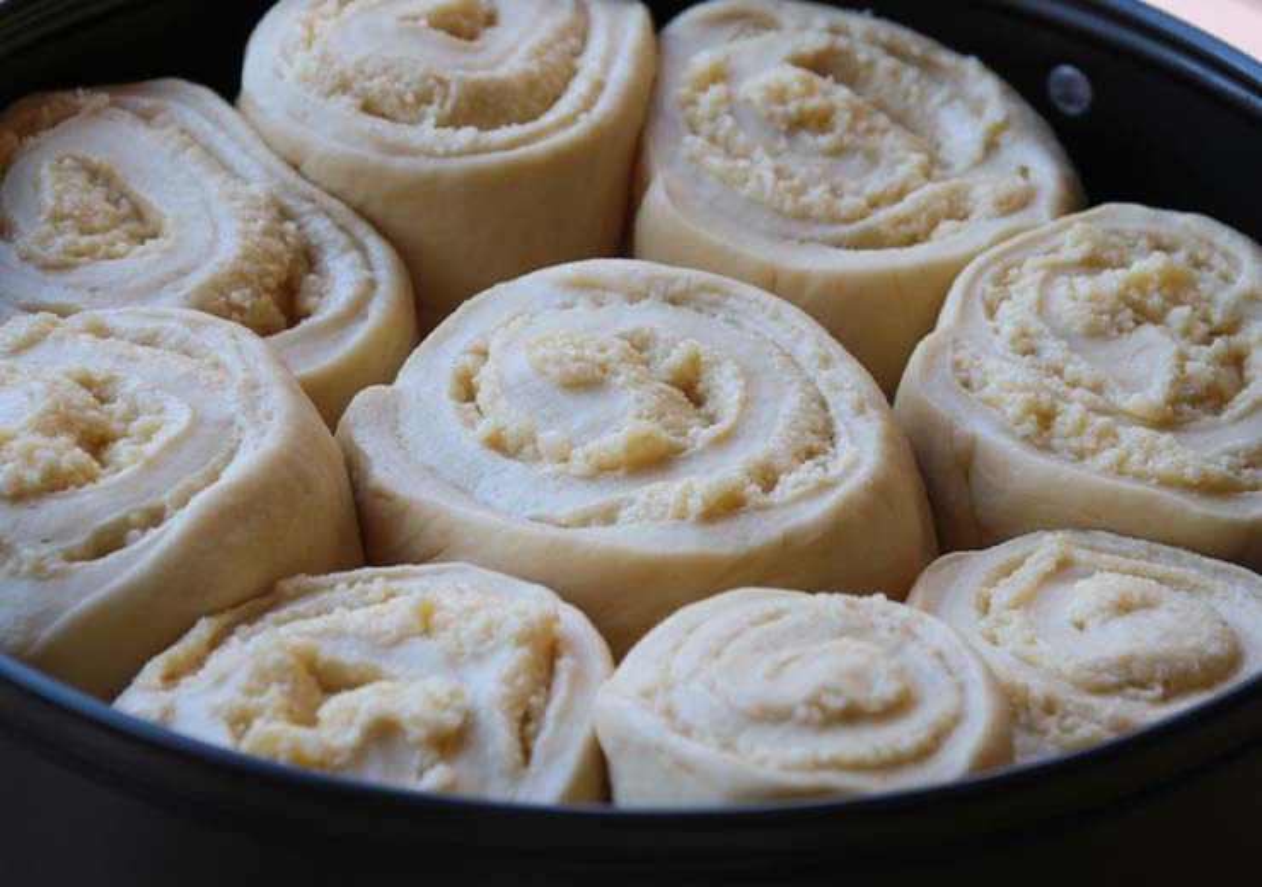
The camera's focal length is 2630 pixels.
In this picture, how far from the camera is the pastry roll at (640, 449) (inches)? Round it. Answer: About 15 inches from the camera.
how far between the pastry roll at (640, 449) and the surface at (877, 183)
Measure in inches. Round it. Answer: That's roughly 4 inches.
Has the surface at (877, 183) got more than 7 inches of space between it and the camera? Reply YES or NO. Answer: YES
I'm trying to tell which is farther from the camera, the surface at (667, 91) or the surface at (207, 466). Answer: Looks like the surface at (667, 91).
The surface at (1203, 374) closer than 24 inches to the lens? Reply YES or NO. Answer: YES
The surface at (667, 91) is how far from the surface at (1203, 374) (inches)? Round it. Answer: Approximately 4 inches.
